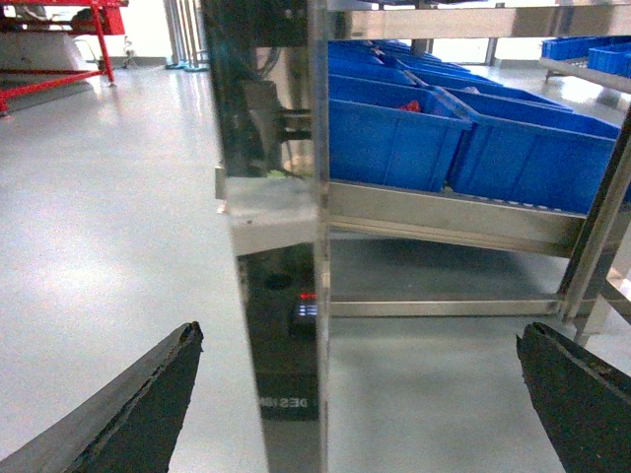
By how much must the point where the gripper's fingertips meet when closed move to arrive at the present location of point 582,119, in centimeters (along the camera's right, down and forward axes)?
(71.0, -37.0, 97.4)

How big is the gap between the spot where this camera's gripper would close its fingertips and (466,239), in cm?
84.0

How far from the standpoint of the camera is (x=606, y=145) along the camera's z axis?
2.642 feet

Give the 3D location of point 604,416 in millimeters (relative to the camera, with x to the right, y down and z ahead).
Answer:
(53, 32, 72)

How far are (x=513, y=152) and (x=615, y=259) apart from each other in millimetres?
287

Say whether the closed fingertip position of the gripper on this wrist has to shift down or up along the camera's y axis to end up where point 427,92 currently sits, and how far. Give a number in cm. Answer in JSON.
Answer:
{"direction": "up", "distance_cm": 43.6}

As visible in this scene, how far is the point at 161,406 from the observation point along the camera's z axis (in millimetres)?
83

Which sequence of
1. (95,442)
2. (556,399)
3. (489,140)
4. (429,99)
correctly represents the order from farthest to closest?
(429,99) → (489,140) → (556,399) → (95,442)

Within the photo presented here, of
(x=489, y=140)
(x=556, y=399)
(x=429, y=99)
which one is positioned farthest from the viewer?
(x=429, y=99)

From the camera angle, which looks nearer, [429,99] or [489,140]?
[489,140]

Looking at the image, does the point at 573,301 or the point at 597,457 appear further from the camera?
the point at 573,301

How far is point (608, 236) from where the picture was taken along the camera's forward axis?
2.434ft

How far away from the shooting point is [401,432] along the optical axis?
2.290ft

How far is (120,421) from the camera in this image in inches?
2.77

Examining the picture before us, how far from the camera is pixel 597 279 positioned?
78.3 cm

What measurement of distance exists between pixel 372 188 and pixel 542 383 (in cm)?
73.4

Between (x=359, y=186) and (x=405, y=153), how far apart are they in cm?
12.2

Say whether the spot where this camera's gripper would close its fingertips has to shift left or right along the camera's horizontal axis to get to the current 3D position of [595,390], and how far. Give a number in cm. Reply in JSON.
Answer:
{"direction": "right", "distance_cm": 4.3}

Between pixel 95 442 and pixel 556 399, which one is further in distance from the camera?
pixel 556 399

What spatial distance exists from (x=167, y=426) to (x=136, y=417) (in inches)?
0.52

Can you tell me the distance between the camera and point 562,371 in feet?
0.272

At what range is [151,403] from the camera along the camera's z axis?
7.9 centimetres

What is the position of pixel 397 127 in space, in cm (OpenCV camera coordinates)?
(15.3, -23.6, 78.6)

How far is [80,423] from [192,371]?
30 millimetres

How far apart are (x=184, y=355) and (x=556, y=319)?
3.464ft

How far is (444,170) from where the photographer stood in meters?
0.842

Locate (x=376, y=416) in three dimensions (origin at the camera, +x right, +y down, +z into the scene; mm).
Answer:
(101, 315, 724)
